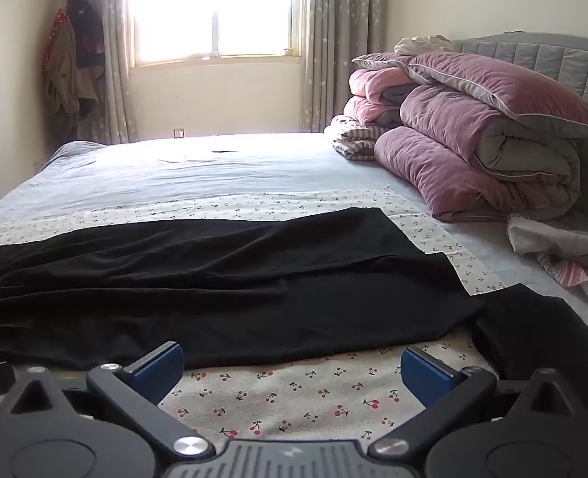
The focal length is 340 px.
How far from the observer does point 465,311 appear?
1.396ft

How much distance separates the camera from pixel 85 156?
1.381 m

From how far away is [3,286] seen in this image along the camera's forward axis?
0.422 m

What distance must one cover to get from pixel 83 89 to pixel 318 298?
2.424m

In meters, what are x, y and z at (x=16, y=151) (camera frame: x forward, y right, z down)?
(1.668, -1.846, -0.638)

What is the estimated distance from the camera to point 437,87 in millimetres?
981

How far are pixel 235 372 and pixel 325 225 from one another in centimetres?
38.2

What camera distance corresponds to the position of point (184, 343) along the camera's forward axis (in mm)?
376

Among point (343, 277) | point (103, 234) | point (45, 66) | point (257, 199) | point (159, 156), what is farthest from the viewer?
point (45, 66)

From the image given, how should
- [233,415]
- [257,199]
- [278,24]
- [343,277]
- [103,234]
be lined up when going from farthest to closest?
[278,24], [257,199], [103,234], [343,277], [233,415]

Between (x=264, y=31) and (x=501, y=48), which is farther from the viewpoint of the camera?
(x=264, y=31)

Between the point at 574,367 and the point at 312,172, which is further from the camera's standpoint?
the point at 312,172

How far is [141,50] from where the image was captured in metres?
2.235

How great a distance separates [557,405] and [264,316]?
0.388 metres

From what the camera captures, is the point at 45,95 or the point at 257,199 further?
the point at 45,95

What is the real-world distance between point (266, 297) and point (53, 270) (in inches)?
14.41

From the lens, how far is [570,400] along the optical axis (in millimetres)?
58

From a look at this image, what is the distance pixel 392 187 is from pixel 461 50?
0.955m

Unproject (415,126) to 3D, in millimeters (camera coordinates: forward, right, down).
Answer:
(982, 375, -357)

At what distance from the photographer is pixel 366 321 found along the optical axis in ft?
1.404

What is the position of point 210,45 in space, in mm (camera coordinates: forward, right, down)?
(2351, -649, -1548)

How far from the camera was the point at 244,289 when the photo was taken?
1.588 feet

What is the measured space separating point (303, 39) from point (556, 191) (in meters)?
2.208
